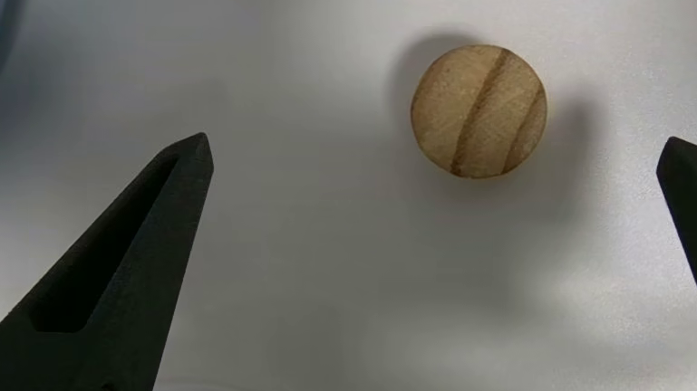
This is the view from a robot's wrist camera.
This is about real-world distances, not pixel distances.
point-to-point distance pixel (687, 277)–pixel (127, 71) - 169 mm
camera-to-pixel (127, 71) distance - 178 mm
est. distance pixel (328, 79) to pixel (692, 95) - 98 mm
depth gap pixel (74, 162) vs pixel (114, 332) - 105 mm
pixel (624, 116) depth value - 153 mm
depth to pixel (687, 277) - 153 mm
